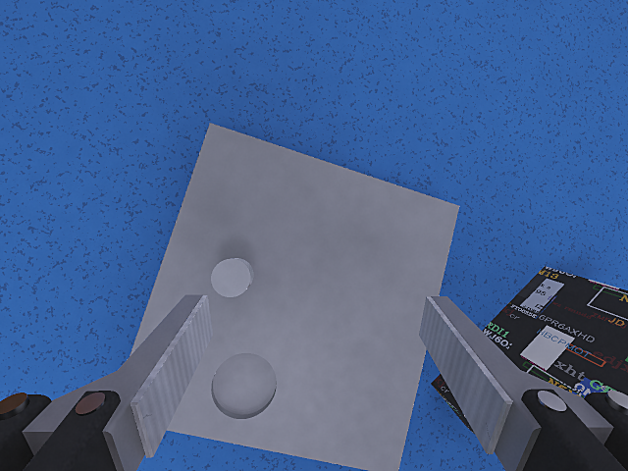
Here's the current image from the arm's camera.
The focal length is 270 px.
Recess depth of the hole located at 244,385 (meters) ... 0.004
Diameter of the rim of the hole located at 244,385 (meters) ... 0.039
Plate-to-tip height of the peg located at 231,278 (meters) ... 0.019
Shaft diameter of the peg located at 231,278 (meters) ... 0.021
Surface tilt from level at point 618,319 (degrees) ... 67
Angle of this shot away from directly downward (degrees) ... 9
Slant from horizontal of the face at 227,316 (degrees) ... 0
